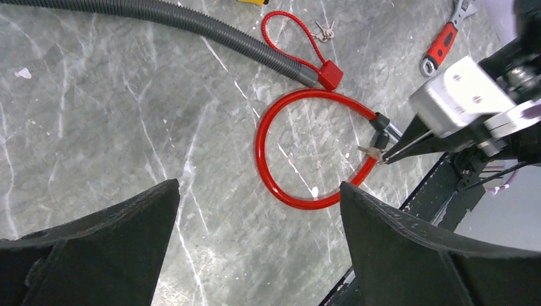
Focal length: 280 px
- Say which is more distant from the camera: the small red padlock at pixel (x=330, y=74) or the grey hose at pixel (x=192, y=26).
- The small red padlock.
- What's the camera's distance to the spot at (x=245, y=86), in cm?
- That's 36.2 centimetres.
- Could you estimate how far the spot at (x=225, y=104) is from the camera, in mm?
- 349 millimetres or so.
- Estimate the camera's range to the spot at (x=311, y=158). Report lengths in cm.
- It's about 39.6 centimetres away.
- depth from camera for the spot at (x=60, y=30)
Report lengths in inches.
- It's about 11.1 inches away.
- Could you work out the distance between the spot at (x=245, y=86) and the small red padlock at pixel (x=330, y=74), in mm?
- Approximately 127 millimetres.
